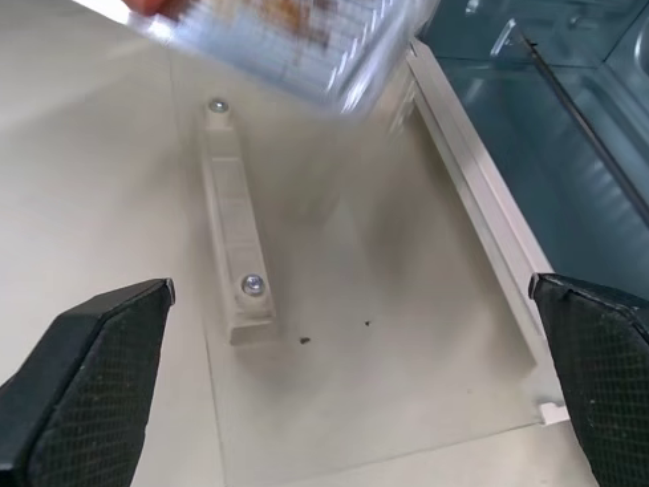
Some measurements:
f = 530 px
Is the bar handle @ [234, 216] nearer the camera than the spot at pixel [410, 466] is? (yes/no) No.
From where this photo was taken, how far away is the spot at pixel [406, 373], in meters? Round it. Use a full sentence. The camera is separated from the spot at pixel [406, 373] by 0.23 meters.
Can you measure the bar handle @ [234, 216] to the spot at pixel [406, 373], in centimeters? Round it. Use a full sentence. A string stretched from the bar handle @ [234, 216] to the spot at pixel [406, 373] would measure 11 centimeters.
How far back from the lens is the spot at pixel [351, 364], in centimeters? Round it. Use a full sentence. The depth of the spot at pixel [351, 364] is 22 centimeters.
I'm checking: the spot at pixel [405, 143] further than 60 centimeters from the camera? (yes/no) No.
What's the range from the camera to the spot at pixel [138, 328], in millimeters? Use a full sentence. The estimated depth of the spot at pixel [138, 328] from the camera is 84 millimeters.
